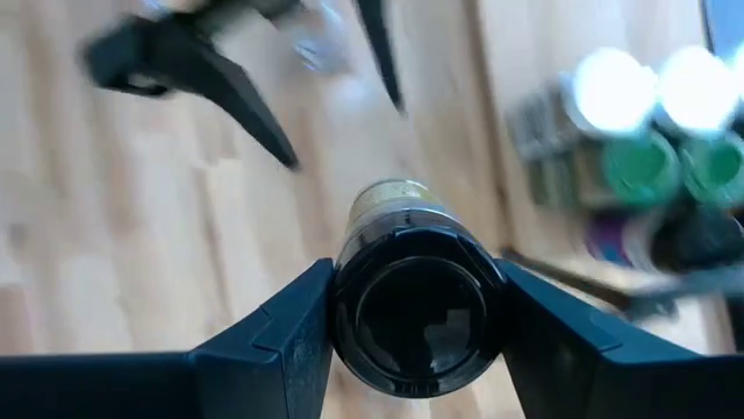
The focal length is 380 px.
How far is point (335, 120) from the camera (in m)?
0.36
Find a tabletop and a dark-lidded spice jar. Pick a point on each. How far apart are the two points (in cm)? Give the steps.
Tabletop: at (138, 233), depth ≈ 35.5 cm
Dark-lidded spice jar: at (414, 305), depth ≈ 9.0 cm
Offset across the image ≈ 23.7 cm
Depth offset = 35.5 - 9.0 = 26.5 cm
Straight-line distance = √(offset across the image² + depth offset²) = √(23.7² + 26.5²) = 35.6 cm
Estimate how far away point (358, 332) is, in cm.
9.0
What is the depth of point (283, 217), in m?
0.36
